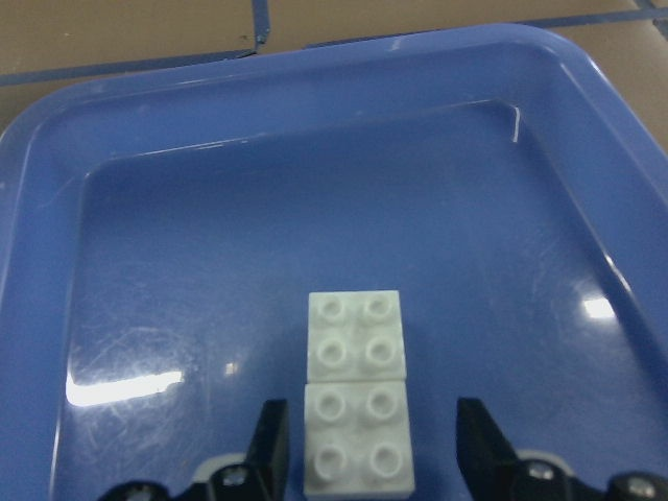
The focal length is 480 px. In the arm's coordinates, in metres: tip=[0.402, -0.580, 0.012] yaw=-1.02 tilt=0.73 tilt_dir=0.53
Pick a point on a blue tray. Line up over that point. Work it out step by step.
Blue tray: pixel (208, 262)
Spot straight below the gripper: (372, 426)
Offset right in the picture ≈ -0.064 m
Offset up in the picture ≈ 0.066 m
Picture right, in the arm's axes = (cos(yaw), sin(yaw)) = (cos(-1.02), sin(-1.02)) = (0.523, -0.852)
Picture up, in the arm's axes = (-sin(yaw), cos(yaw)) = (0.852, 0.523)
Move = offset right · picture right + offset up · picture up = -0.064 · (0.523, -0.852) + 0.066 · (0.852, 0.523) = (0.023, 0.089) m
Goal = tip + move = (0.402, -0.580) + (0.023, 0.089) = (0.425, -0.491) m
Length of the move = √(0.023² + 0.089²) = 0.092 m
Lined up already (within 0.02 m)? 0.092 ≥ 0.02, so no
